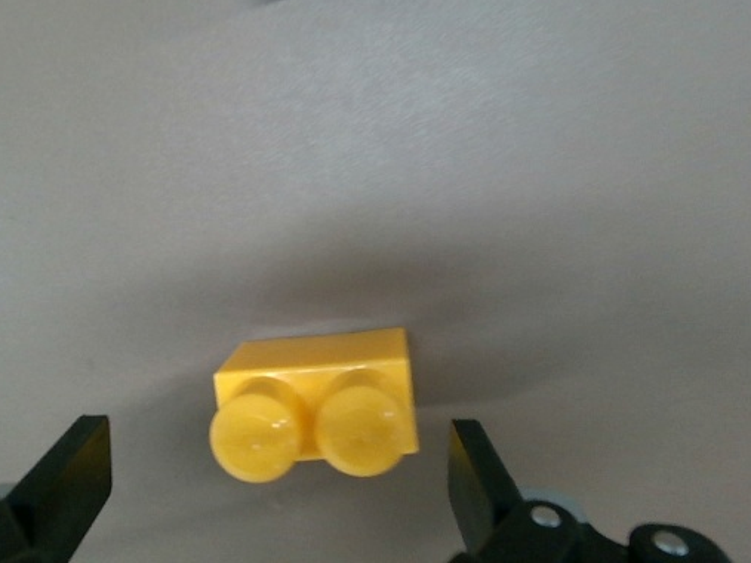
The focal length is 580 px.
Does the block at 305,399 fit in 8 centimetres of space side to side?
yep
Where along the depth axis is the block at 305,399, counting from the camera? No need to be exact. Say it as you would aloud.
eighteen centimetres
